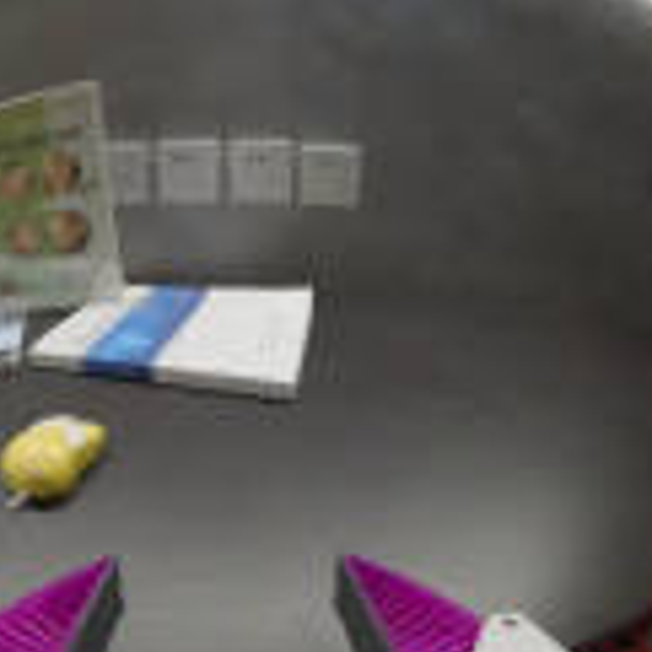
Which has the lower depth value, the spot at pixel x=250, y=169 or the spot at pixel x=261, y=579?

For the spot at pixel x=250, y=169 versus the spot at pixel x=261, y=579, closer to the camera is the spot at pixel x=261, y=579.

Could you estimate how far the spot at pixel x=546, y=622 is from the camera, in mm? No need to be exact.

The camera's distance to the spot at pixel x=546, y=622 comes out to 245 mm.

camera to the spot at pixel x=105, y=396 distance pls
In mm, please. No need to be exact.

Relative to the camera, the spot at pixel x=105, y=396 sits at a depth of 429 mm.

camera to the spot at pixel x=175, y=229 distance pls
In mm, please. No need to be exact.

The depth of the spot at pixel x=175, y=229 is 668 mm.

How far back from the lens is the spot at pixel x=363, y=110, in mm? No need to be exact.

The camera sees the spot at pixel x=363, y=110 at a depth of 657 mm.

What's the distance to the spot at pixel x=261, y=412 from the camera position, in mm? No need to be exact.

In this image, the depth of the spot at pixel x=261, y=412 is roughly 439 mm.

